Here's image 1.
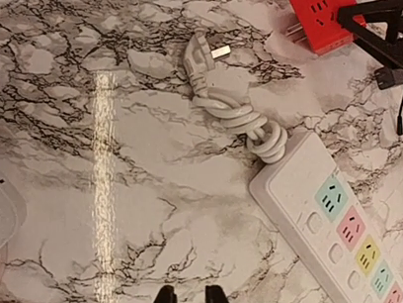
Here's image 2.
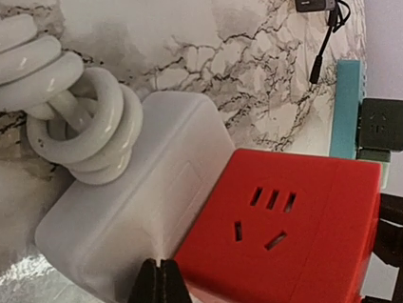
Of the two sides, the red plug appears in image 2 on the right.
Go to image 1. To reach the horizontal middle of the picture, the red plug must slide left.
